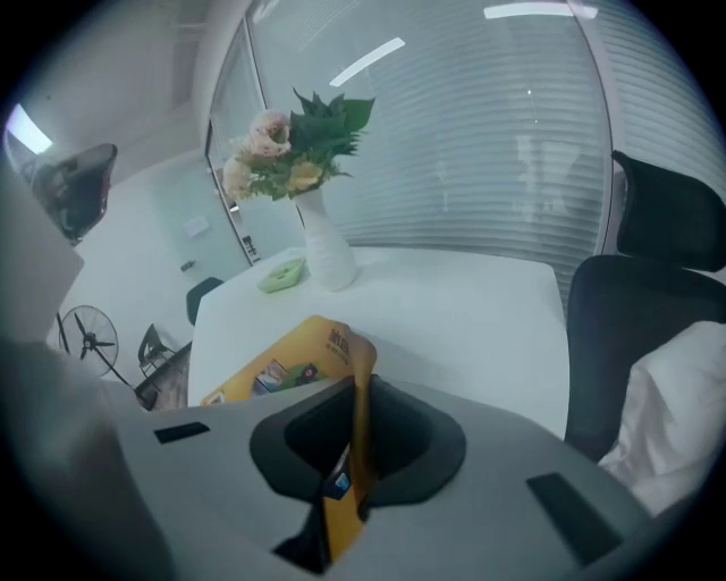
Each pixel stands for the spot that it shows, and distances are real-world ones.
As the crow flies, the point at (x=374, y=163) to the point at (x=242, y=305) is 23.1 in.
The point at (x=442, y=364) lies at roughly 7.1 in from the camera.
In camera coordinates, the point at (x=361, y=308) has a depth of 12.3 in.
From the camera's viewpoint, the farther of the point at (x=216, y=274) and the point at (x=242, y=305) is the point at (x=216, y=274).
